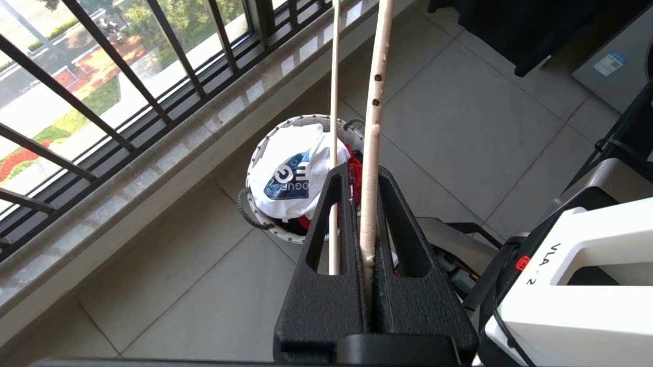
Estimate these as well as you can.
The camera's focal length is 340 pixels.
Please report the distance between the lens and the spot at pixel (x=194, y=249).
The depth of the spot at pixel (x=194, y=249) is 1.214m.
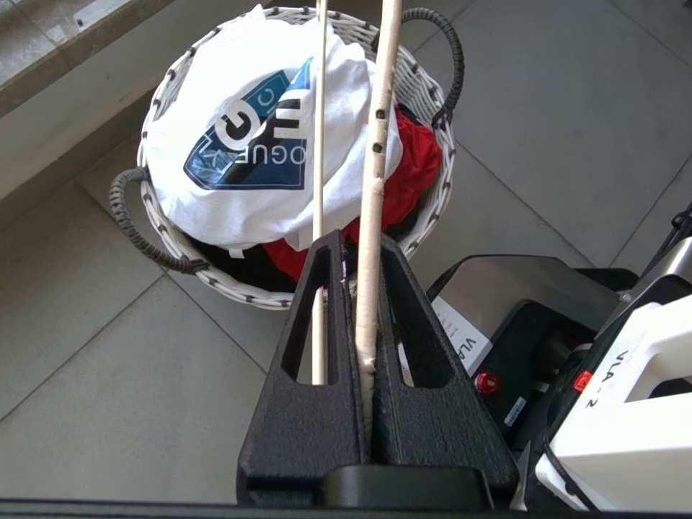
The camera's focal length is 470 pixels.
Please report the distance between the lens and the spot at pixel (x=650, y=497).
The depth of the spot at pixel (x=650, y=497) is 0.336m.
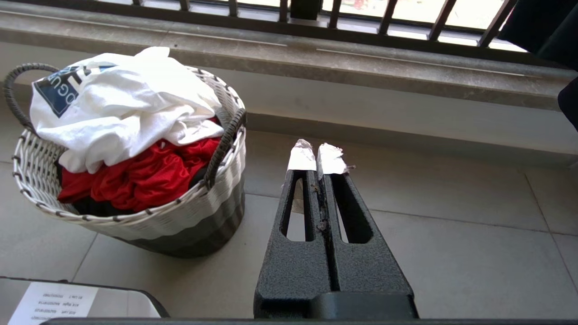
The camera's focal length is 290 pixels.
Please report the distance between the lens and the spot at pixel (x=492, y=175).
The depth of the spot at pixel (x=492, y=175) is 0.915m.
